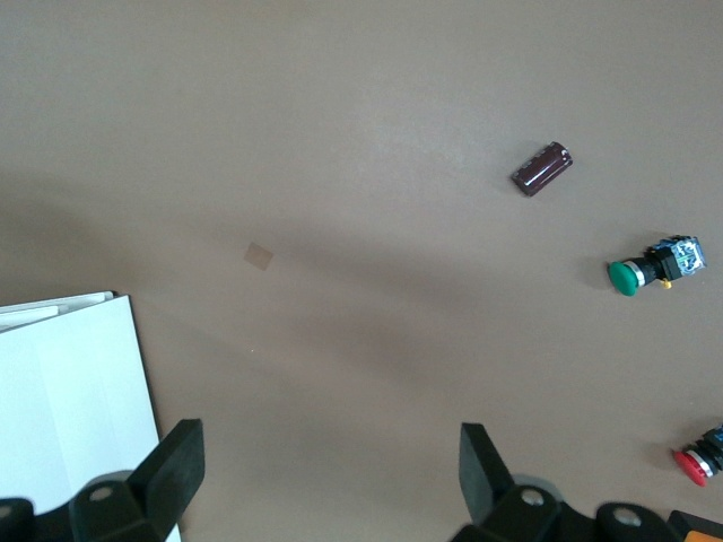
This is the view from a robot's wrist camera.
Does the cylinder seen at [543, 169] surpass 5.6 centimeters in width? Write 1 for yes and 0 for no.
0

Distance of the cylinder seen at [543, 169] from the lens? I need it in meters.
0.428 meters

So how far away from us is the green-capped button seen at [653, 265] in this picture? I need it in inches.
17.1 inches

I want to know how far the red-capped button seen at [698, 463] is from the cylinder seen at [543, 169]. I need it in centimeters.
35.7 centimeters

